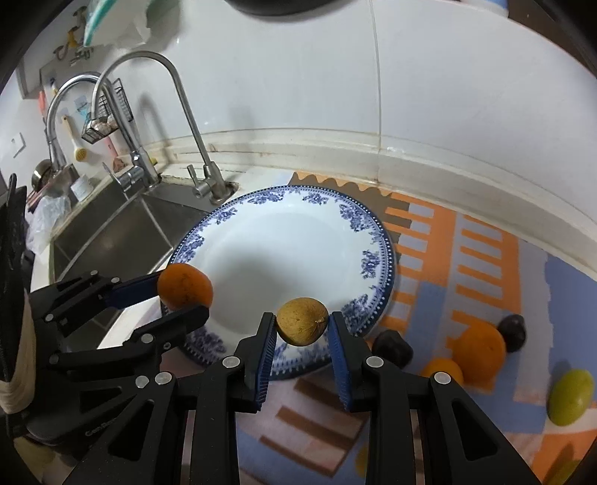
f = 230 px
The spot at pixel (265, 284) is at a depth of 193mm.
The spot at pixel (166, 224) lies at roughly 328mm from the camera.
The depth of the spot at pixel (458, 94) is 149mm.
Seen from the camera, the spot at pixel (437, 380) lies at a depth of 61mm.
In camera coordinates, the spot at pixel (344, 264) has a depth of 193mm.
In the comparison between the spot at pixel (134, 225) and the spot at pixel (470, 154), the closer to the camera is the spot at pixel (470, 154).
The straight-line distance between the spot at pixel (166, 224) and the spot at pixel (134, 225) is 108mm.
A string stretched from the spot at pixel (265, 284) to the spot at pixel (344, 264) would measure 69mm.
